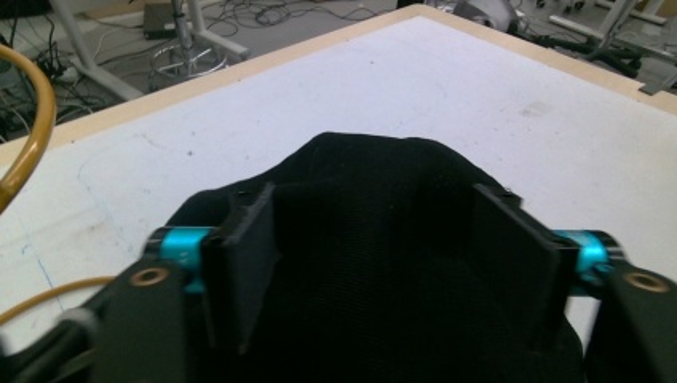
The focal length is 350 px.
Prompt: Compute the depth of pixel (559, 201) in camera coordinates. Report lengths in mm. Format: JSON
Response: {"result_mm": 336}

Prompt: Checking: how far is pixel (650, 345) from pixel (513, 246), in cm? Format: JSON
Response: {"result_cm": 3.4}

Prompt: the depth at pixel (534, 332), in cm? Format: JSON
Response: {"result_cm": 7.6}

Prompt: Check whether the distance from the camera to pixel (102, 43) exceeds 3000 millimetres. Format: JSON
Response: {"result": false}

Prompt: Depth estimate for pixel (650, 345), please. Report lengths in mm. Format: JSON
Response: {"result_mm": 51}

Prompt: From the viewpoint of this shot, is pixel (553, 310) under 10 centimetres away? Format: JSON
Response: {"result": true}

